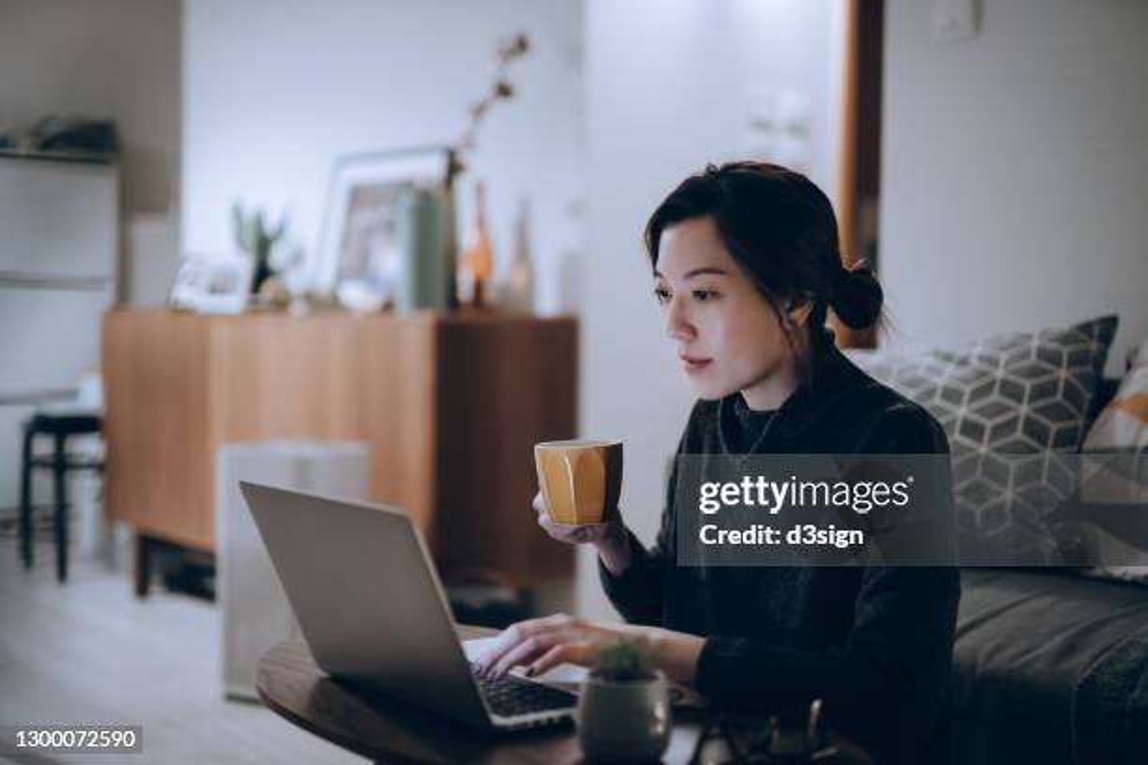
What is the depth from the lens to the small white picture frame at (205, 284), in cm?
407.8
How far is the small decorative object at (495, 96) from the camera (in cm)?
339.6
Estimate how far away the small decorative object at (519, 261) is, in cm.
343.0
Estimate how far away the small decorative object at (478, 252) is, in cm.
338.9
